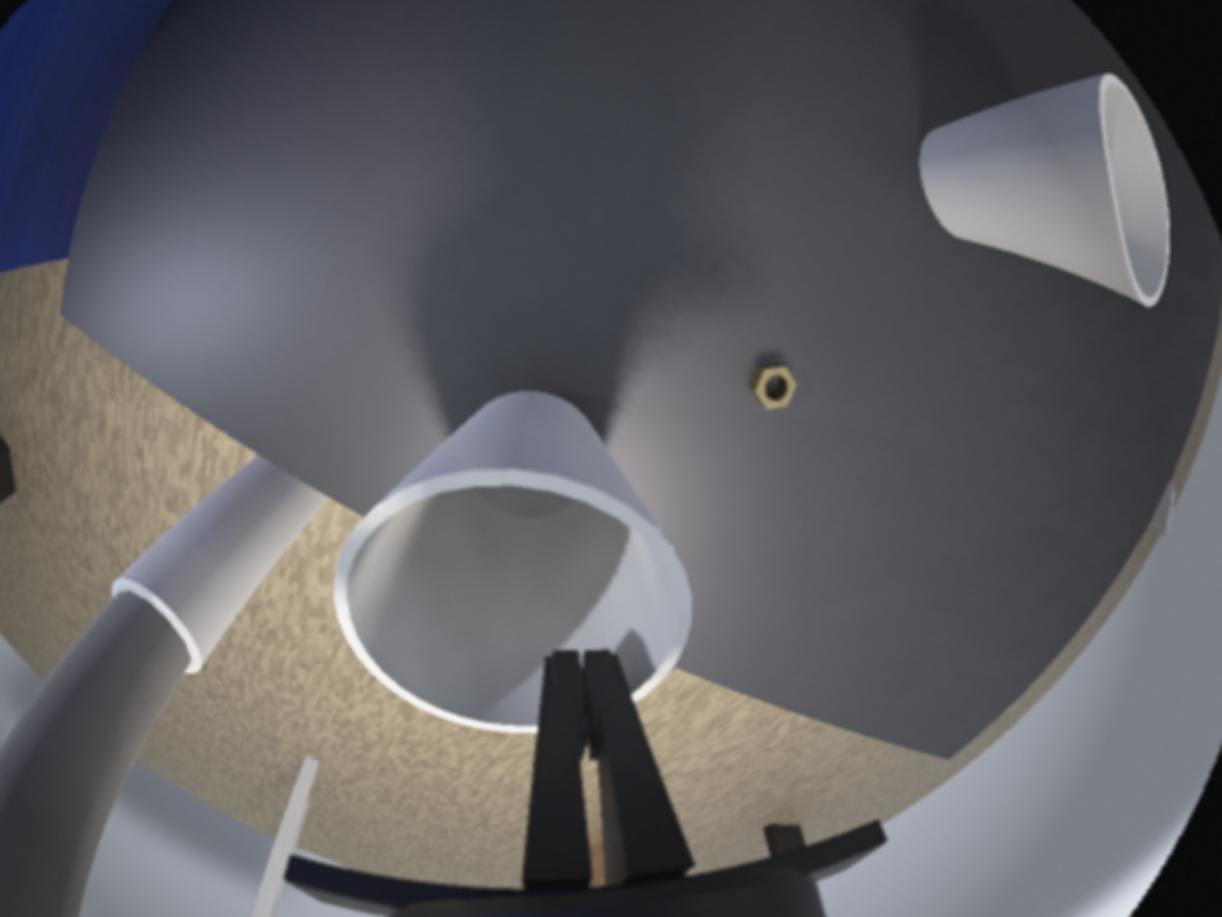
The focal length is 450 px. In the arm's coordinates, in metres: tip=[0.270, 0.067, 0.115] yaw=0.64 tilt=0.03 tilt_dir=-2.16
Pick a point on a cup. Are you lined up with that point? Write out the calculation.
Cup: at (510, 567)
Going straight down, the gripper lands at: (570, 501)
Offset right in the image ≈ -0.023 m
Offset up in the image ≈ -0.010 m
Image right, in the arm's axes = (cos(yaw), sin(yaw)) = (cos(0.64), sin(0.64)) = (0.802, 0.597)
Image up, in the arm's axes = (-sin(yaw), cos(yaw)) = (-0.597, 0.802)
Move = offset right × image right + offset up × image up = -0.023 × (0.802, 0.597) + (-0.010) × (-0.597, 0.802) = (-0.012, -0.022) m
Target = tip + move = (0.270, 0.067) + (-0.012, -0.022) = (0.258, 0.045) m
Length of the move = √((-0.012)² + (-0.022)²) = 0.025 m
Lined up (within 0.02 m)? 0.025 ≥ 0.02, so no
